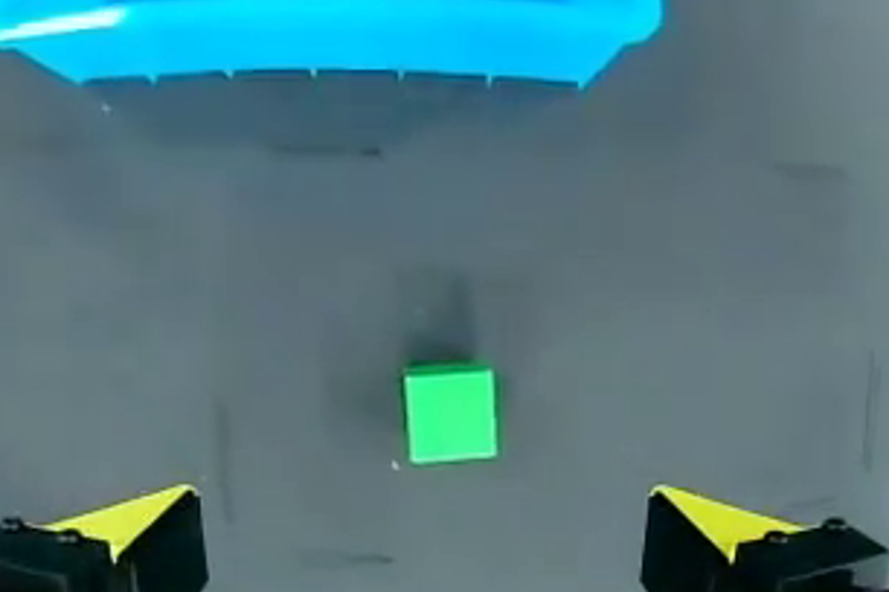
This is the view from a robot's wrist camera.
Q: 7 cm: is the green cube wider than that? (Y/N)
A: N.
Q: Work out how far the green cube is from the camera's viewpoint.
A: 19.7 cm.
